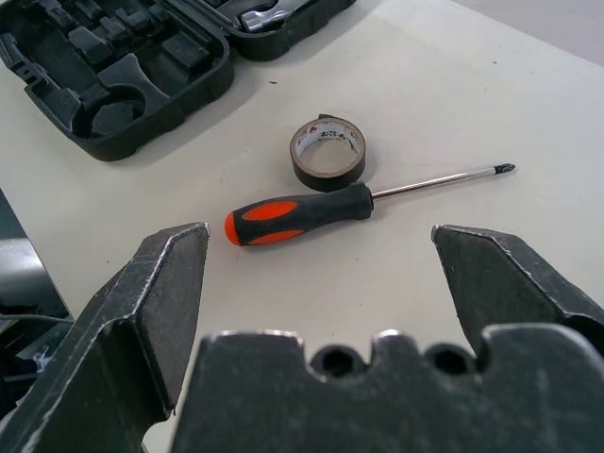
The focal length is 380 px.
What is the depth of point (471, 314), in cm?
8.6
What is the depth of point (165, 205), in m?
0.262
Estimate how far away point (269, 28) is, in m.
0.310
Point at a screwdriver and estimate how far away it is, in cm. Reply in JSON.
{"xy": [277, 219], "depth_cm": 22.4}
